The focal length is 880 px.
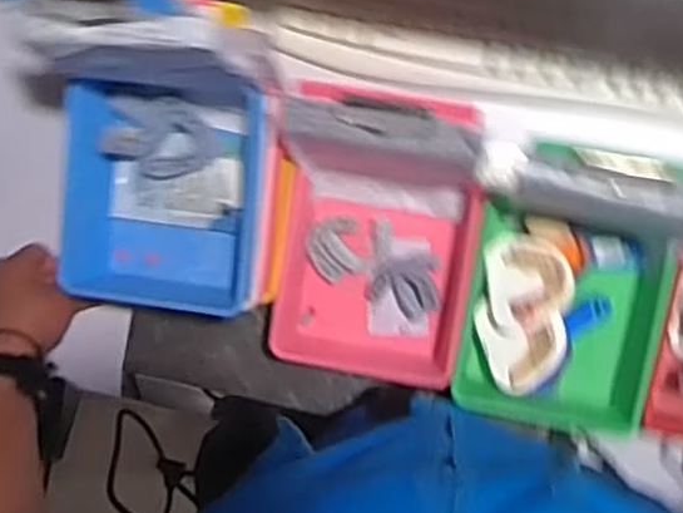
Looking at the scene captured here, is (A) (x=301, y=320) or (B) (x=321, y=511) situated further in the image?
(A) (x=301, y=320)

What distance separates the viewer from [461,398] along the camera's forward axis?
2.309 feet

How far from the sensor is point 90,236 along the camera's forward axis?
0.695 metres

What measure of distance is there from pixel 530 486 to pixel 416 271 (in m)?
0.308

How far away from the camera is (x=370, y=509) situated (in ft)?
1.405

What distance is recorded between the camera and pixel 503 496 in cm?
45.0

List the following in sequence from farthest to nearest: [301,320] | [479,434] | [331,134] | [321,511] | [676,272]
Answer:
[301,320] > [676,272] > [331,134] > [479,434] > [321,511]

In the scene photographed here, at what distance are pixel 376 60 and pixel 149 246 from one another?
24.2 cm

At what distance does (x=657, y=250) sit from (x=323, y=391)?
0.308 m

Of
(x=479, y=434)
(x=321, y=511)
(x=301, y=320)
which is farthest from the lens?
(x=301, y=320)

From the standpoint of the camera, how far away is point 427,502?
0.434m

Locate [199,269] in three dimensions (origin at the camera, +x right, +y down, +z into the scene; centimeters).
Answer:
(-11.3, 1.0, 71.1)

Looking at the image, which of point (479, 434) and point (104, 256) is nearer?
point (479, 434)

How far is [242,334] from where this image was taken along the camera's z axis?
78.4 centimetres

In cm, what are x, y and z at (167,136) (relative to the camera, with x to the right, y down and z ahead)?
(-13.5, -9.3, 69.1)

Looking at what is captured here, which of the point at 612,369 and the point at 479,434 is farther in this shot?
the point at 612,369

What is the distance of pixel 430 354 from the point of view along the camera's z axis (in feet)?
2.472

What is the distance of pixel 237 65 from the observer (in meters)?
0.574

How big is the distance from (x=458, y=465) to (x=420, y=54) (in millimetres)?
385

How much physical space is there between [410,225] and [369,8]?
183 millimetres

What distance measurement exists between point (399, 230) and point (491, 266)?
8.6 cm

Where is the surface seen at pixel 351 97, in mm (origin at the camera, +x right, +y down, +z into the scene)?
(7, -104, 576)

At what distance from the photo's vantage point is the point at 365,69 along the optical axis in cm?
74.0
